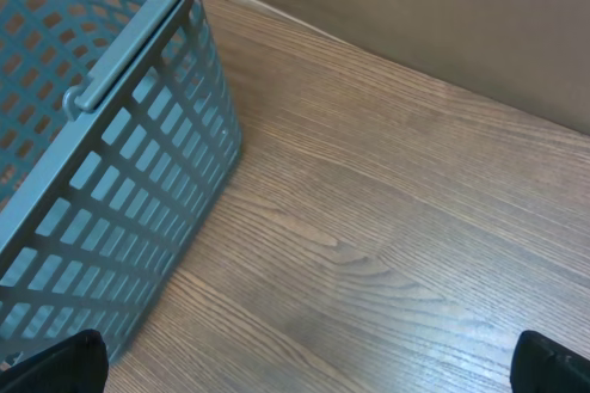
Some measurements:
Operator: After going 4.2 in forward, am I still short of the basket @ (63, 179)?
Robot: Yes.
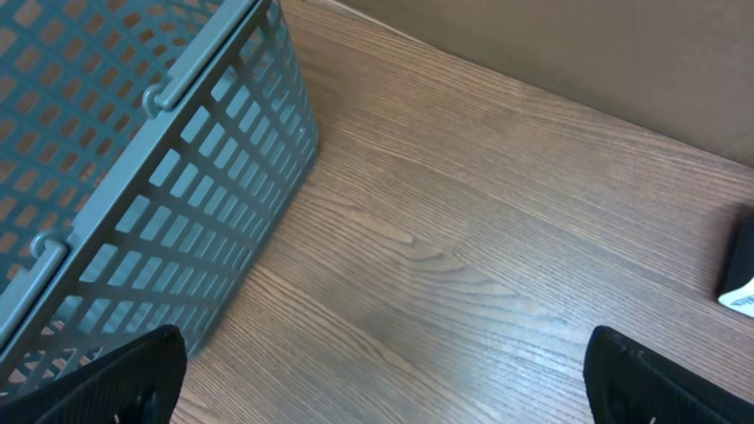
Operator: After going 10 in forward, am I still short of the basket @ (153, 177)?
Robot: No.
